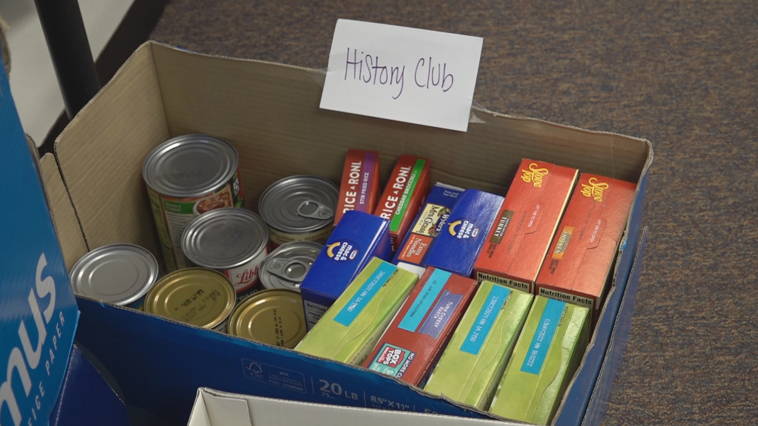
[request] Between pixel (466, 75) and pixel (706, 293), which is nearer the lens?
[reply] pixel (466, 75)
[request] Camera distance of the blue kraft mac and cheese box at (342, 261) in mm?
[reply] 1000 mm
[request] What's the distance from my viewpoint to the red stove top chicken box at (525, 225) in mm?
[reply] 1024 mm
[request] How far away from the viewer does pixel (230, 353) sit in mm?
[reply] 894 mm
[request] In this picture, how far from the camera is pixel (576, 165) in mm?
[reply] 1089 mm
